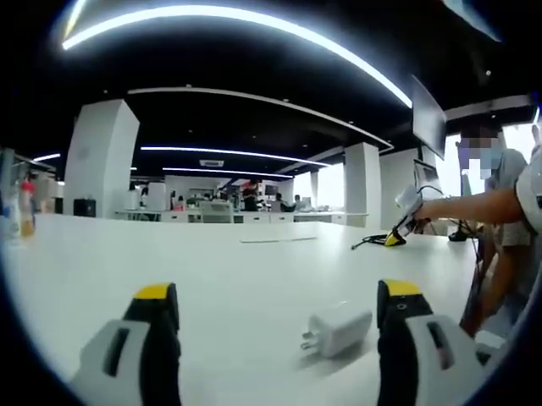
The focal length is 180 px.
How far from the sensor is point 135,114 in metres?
2.51

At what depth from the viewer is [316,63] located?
6.308ft

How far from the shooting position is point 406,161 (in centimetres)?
410.1

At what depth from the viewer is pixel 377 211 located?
4.36 metres

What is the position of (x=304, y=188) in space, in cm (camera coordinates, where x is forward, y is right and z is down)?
(607.9, 104.2, -47.6)

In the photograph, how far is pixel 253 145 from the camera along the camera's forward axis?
4801 mm

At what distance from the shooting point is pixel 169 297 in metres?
0.08

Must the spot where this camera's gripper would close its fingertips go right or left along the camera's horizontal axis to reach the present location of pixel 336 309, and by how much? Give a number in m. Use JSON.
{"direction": "right", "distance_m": 0.054}

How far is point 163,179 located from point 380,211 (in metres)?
6.97

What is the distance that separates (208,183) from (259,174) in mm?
1757

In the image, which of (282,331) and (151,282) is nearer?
(282,331)

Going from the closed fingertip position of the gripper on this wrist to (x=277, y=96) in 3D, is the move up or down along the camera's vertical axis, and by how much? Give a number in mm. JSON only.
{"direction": "up", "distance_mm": 1913}

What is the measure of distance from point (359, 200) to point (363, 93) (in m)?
2.85

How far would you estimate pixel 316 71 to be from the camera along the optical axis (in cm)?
208.8

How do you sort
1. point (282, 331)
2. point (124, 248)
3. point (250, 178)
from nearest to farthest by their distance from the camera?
point (282, 331)
point (124, 248)
point (250, 178)

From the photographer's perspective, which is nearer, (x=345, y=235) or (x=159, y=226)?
(x=345, y=235)

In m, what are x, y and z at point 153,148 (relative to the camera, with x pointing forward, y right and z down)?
(4.094, -3.447, -1.534)

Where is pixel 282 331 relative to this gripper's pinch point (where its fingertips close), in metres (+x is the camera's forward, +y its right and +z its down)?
(0.020, 0.011, 0.080)

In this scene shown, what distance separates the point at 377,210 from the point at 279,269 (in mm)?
4930

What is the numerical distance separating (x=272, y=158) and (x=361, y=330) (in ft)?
18.51

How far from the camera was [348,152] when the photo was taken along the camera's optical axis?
483.0 centimetres

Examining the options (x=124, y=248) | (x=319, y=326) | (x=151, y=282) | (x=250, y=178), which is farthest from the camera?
(x=250, y=178)

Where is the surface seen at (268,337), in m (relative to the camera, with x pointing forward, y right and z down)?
(0.134, -0.006, 0.130)

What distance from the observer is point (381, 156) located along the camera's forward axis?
4.88 metres

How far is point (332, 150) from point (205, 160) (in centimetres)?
410.1

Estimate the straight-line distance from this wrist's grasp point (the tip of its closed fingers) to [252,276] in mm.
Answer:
194

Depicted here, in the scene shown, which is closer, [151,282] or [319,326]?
[319,326]
